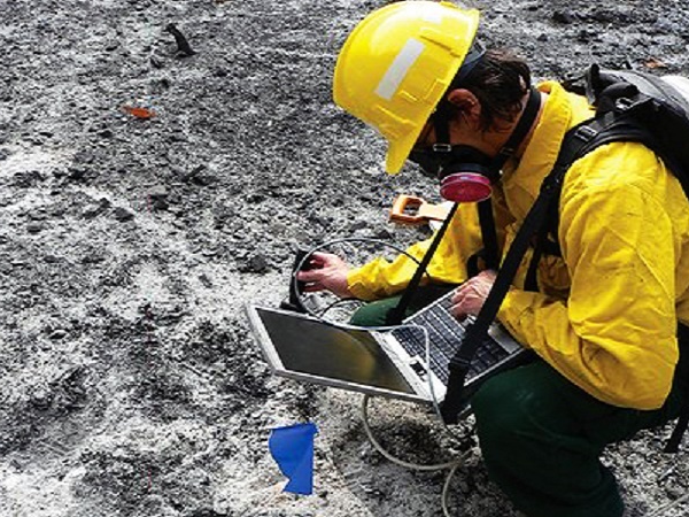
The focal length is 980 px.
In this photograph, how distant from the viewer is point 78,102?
19.0 feet

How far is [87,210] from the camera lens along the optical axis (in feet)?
16.1

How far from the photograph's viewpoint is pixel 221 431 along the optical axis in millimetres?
3757

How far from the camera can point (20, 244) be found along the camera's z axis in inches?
184

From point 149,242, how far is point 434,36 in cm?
221

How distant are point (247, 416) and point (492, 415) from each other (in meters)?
1.11

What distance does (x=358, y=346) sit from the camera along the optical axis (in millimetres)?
3484

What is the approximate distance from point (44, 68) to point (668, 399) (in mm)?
4473

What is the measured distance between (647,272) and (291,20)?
4655mm

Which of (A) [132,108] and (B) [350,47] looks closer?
(B) [350,47]

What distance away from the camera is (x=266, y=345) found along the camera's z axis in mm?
3183

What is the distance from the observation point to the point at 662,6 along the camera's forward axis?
7131 mm

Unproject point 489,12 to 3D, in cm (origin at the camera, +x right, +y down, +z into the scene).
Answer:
(103, -176, 704)

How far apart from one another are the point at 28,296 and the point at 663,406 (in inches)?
107

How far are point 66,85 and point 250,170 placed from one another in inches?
59.0

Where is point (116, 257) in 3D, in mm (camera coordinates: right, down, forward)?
(-1078, -3, 4618)

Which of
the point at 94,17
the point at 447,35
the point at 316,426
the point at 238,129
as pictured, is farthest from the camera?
the point at 94,17

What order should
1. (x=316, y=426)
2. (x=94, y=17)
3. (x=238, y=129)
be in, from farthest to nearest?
(x=94, y=17) → (x=238, y=129) → (x=316, y=426)

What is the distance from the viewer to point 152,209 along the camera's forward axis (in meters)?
4.95

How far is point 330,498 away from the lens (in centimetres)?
350

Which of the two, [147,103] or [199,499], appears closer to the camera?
[199,499]

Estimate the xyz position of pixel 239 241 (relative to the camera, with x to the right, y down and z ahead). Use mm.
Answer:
(-511, -81, 4768)

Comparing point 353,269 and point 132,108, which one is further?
point 132,108
